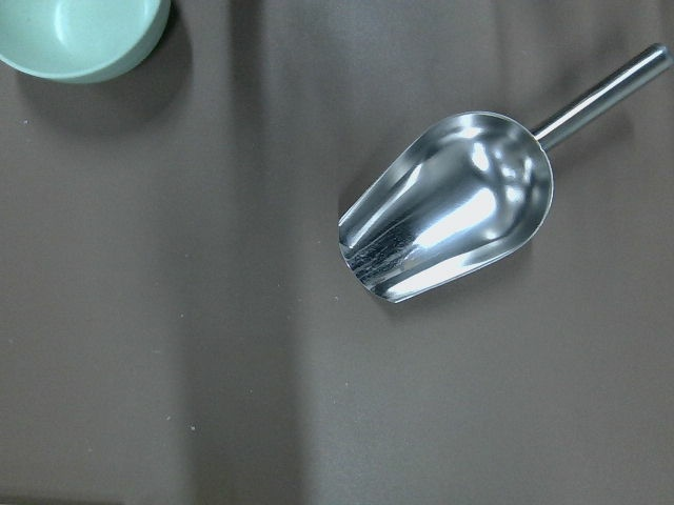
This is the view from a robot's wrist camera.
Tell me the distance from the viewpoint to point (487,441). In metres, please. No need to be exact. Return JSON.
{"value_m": 0.34}
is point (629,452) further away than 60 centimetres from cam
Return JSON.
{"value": false}
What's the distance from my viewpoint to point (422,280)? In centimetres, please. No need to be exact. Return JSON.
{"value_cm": 33}
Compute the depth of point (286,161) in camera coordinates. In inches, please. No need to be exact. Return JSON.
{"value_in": 14}
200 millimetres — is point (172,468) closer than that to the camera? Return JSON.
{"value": false}
